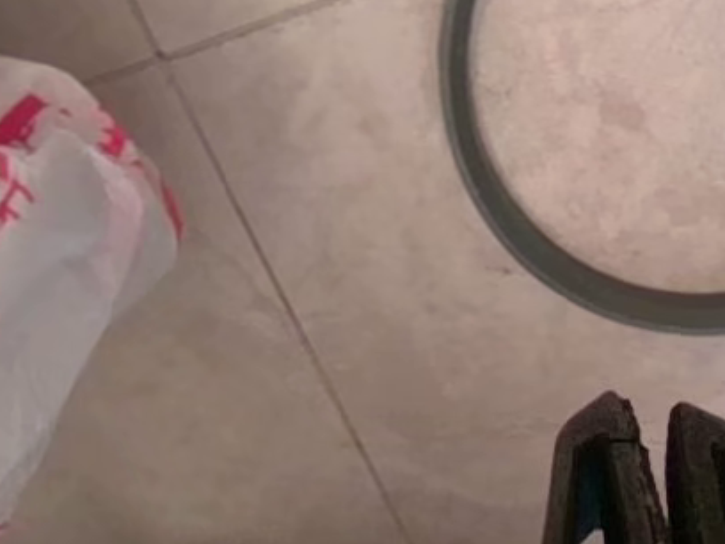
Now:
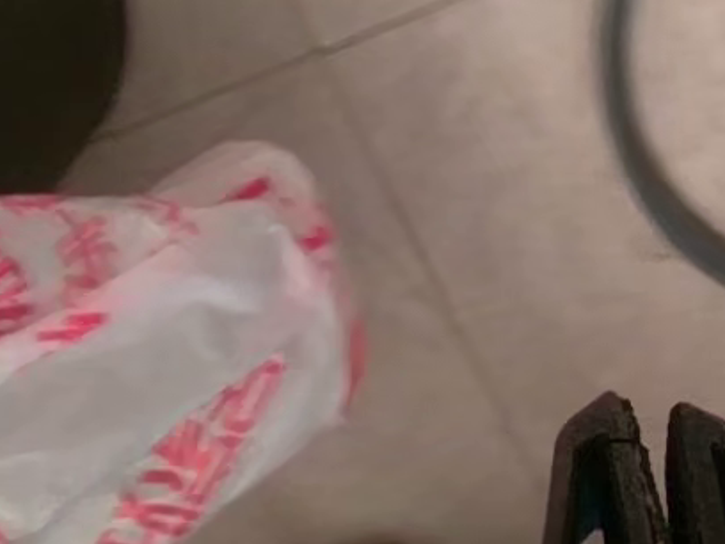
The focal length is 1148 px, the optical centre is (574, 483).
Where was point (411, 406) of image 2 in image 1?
[257, 418]
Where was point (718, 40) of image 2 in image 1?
[557, 59]
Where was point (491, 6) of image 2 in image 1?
[336, 19]
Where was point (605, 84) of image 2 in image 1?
[448, 98]
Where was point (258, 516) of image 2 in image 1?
[98, 534]
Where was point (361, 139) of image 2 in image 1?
[207, 145]
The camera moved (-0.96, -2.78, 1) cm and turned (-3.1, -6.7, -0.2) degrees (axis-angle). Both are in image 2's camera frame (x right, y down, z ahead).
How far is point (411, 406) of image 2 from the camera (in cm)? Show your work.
Same point in image 1: (257, 418)
Lens distortion: small
With the camera's turn undone = (257, 418) rotated by (3.1, 6.7, 0.2) degrees = (397, 357)
Parallax in y = 357 - 406 = -49 px
Pixels from centre = 357 - 483 = -126 px
Depth = (focal length * move down - pixels from centre * move ahead) / parallax = (1148 * (-2.78) - (-126) * 1) / (-49) = (-3191.44 - (-126)) / (-49) = -3065.44 / (-49) = 62.6 cm
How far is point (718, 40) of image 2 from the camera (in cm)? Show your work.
Same point in image 1: (557, 59)
Lens distortion: small
With the camera's turn undone = (557, 59) rotated by (3.1, 6.7, 0.2) degrees = (694, -15)
Parallax in y = -15 - 40 = -55 px
Pixels from centre = -15 - 483 = -498 px
Depth = (focal length * move down - pixels from centre * move ahead) / parallax = (1148 * (-2.78) - (-498) * 1) / (-55) = (-3191.44 - (-498)) / (-55) = -2693.44 / (-55) = 49.0 cm
